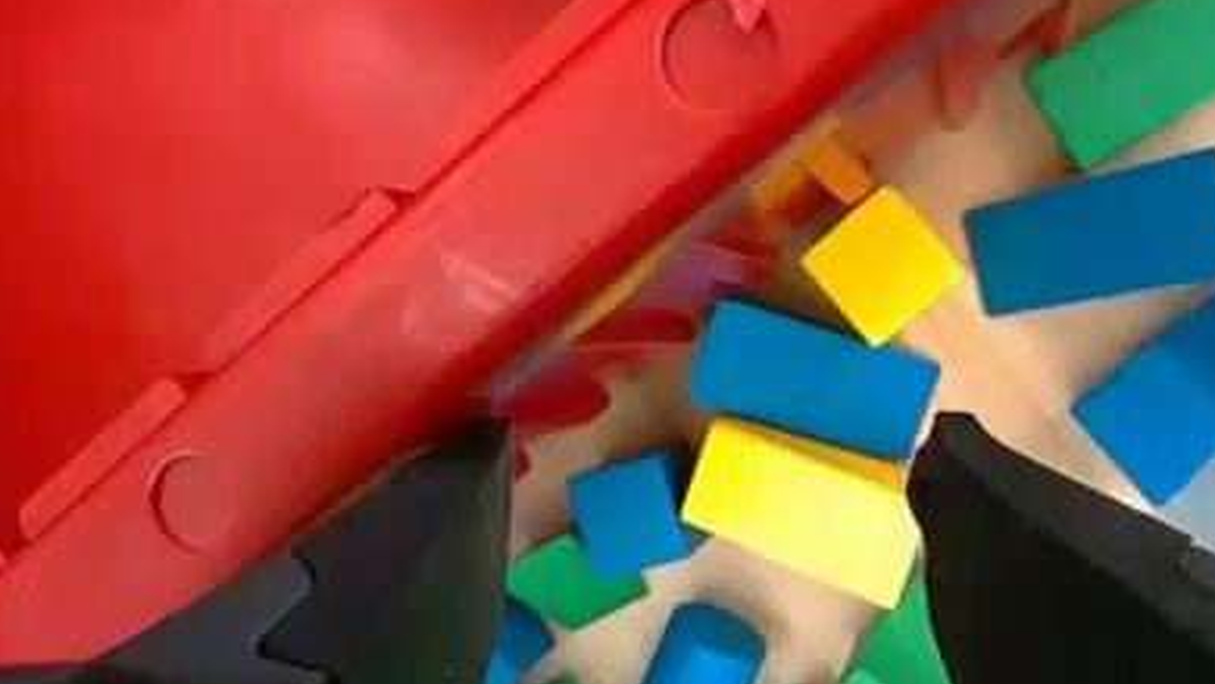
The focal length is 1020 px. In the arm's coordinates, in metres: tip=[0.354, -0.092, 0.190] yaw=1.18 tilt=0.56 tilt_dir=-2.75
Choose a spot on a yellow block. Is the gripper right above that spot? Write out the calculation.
Yellow block: at (798, 510)
Spot straight below the gripper: (943, 380)
Gap right in the image ≈ -0.034 m
Gap up in the image ≈ -0.033 m
Image right, in the arm's axes = (cos(yaw), sin(yaw)) = (cos(1.18), sin(1.18)) = (0.381, 0.925)
Image up, in the arm's axes = (-sin(yaw), cos(yaw)) = (-0.925, 0.381)
Move = gap right × image right + gap up × image up = -0.034 × (0.381, 0.925) + (-0.033) × (-0.925, 0.381) = (0.018, -0.044) m
New position = tip + move = (0.354, -0.092) + (0.018, -0.044) = (0.372, -0.136) m
Length of the move = √(0.018² + (-0.044)²) = 0.048 m
Lined up (within 0.02 m)? 0.048 ≥ 0.02, so no
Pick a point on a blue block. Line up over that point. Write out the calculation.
Blue block: at (813, 373)
Spot straight below the gripper: (943, 380)
Gap right in the image ≈ -0.033 m
Gap up in the image ≈ 0.002 m
Image right, in the arm's axes = (cos(yaw), sin(yaw)) = (cos(1.18), sin(1.18)) = (0.381, 0.925)
Image up, in the arm's axes = (-sin(yaw), cos(yaw)) = (-0.925, 0.381)
Move = gap right × image right + gap up × image up = -0.033 × (0.381, 0.925) + 0.002 × (-0.925, 0.381) = (-0.014, -0.030) m
New position = tip + move = (0.354, -0.092) + (-0.014, -0.030) = (0.340, -0.122) m
Length of the move = √((-0.014)² + (-0.030)²) = 0.033 m
Lined up before moving (within 0.02 m)? 0.033 ≥ 0.02, so no
